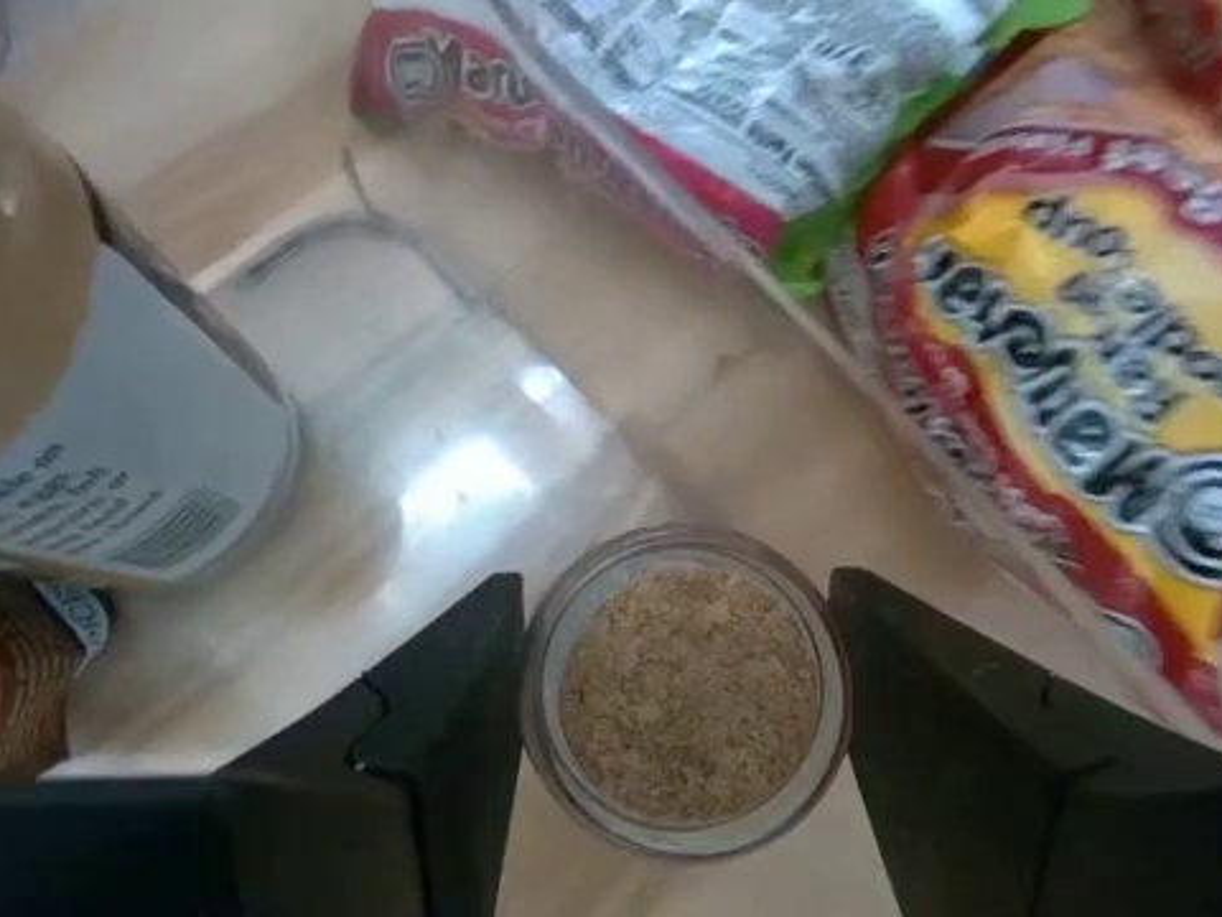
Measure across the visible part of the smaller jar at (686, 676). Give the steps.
True size: about 3.7 cm
Endpoints: (686, 526), (686, 857)
Size in pixels = 857 - 526 = 331 px
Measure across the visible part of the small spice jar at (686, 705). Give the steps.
True size: about 3.7 cm
Endpoints: (686, 526), (686, 857)
Size in pixels = 857 - 526 = 331 px
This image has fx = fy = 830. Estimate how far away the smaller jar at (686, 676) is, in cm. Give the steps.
Depth = focal length * true size / size in pixels = 830 * 3.7 / 331 = 9.3 cm
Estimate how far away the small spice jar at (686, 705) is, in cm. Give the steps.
Depth = focal length * true size / size in pixels = 830 * 3.7 / 331 = 9.3 cm
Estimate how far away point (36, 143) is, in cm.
8.6
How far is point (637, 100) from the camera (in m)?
0.166
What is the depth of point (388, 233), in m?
0.197
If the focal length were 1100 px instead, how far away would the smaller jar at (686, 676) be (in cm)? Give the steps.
Depth = focal length * true size / size in pixels = 1100 * 3.7 / 331 = 12.3 cm
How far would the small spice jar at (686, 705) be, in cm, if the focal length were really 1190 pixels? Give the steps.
Depth = focal length * true size / size in pixels = 1190 * 3.7 / 331 = 13.3 cm
